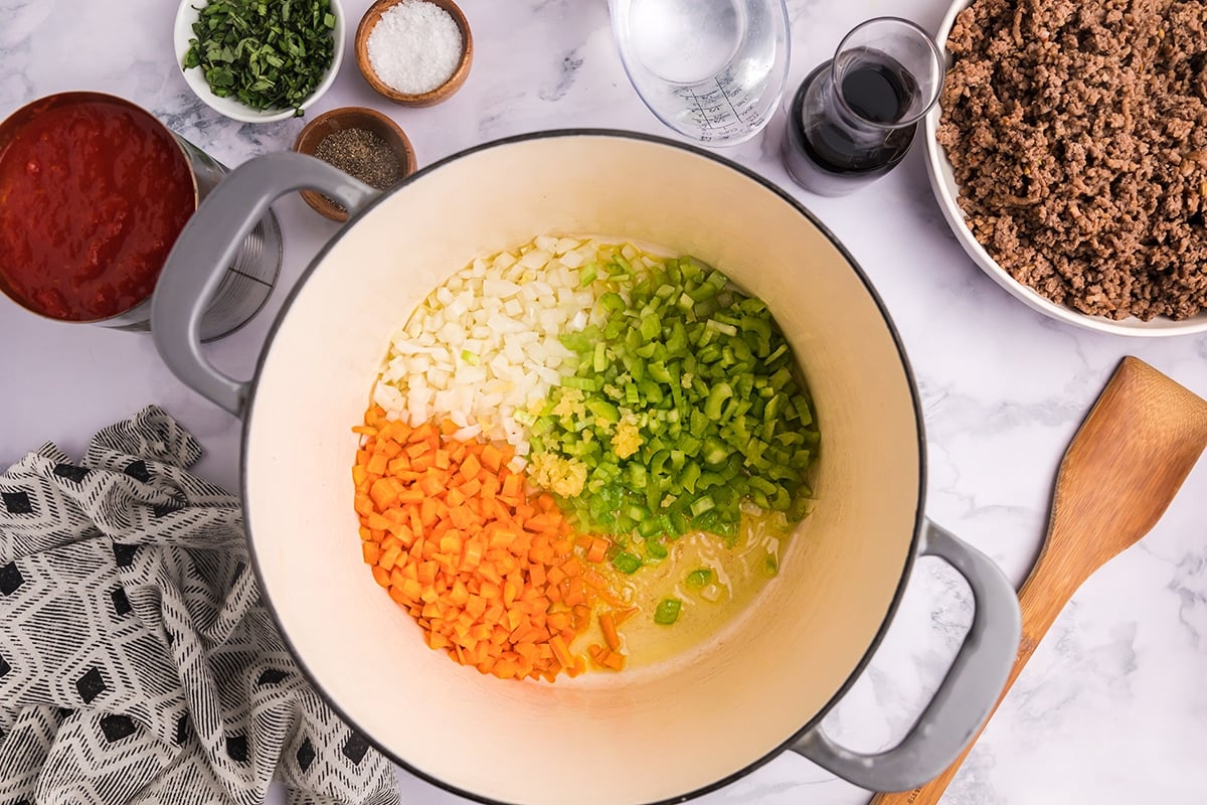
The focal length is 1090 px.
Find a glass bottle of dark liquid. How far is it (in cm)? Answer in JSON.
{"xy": [862, 108], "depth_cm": 53.5}
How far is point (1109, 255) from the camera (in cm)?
53.3
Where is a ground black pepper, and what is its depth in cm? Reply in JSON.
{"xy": [361, 158], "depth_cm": 54.9}
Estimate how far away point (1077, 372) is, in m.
0.583
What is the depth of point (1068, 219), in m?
0.529
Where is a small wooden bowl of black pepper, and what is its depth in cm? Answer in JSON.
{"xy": [356, 152], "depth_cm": 54.9}
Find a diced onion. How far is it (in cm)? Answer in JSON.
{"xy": [494, 342], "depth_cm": 55.8}
